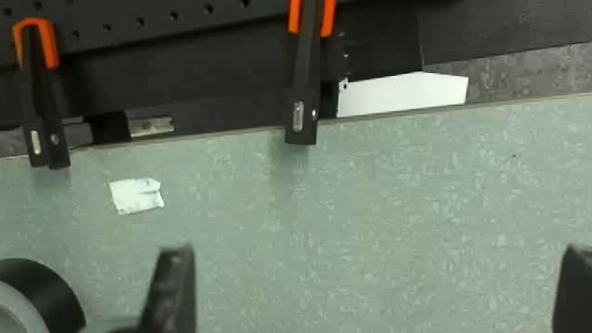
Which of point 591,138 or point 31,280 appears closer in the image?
point 591,138

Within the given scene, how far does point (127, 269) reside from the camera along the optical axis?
52.9cm

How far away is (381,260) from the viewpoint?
0.492 metres

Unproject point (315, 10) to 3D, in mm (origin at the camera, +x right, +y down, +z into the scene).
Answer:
(12, -100, 447)

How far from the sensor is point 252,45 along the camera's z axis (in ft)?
1.589

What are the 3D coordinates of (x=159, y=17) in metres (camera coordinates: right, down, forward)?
(-0.097, -0.106, 0.485)

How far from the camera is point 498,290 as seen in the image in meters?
0.480

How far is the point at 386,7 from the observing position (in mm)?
464

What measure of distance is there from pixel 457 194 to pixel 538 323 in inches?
4.06

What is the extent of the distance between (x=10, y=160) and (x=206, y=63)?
0.183 meters

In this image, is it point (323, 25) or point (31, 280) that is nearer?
point (323, 25)

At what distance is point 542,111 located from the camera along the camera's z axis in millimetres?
460

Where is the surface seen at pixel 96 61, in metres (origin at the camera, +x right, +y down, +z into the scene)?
(-0.150, -0.079, 0.509)

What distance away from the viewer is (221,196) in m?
0.508

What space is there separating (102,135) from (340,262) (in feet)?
0.703

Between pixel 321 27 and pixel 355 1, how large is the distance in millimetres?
30

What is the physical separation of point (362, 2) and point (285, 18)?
0.173 feet

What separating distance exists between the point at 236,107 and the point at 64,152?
131 mm

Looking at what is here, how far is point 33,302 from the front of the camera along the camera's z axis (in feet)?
1.608

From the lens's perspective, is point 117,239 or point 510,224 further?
point 117,239

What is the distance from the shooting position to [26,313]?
0.489 metres
